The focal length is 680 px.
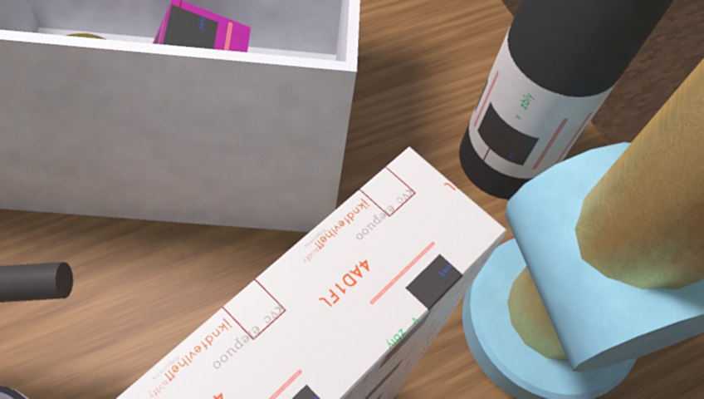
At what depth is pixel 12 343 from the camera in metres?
0.519

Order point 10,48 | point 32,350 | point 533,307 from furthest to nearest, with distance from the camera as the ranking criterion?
point 32,350 > point 533,307 > point 10,48

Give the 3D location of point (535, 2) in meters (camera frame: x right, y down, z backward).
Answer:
(0.120, -0.129, -0.448)

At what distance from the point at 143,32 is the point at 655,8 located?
0.458m

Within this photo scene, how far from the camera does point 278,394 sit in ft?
0.745

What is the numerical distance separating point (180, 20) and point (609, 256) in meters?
0.377

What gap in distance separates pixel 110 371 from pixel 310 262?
33.2 cm

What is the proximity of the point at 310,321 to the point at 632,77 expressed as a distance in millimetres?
1688

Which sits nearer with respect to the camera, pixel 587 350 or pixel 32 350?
pixel 587 350

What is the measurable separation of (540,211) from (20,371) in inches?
15.50

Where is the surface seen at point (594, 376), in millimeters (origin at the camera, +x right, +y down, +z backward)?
(182, 132, -513)

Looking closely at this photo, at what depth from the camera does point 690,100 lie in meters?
0.300

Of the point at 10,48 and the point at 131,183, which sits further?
the point at 131,183

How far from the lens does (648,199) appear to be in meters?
0.337

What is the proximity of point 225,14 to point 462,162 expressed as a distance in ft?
0.846

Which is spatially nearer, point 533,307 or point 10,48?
point 10,48

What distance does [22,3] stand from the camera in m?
0.619

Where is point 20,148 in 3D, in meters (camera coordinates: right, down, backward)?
(-0.235, -0.036, -0.484)

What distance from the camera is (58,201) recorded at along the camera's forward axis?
554 millimetres

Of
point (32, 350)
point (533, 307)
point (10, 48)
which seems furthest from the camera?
point (32, 350)

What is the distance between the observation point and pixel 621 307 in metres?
0.387

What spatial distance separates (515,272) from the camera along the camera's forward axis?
1.795ft

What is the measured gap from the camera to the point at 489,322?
20.66 inches
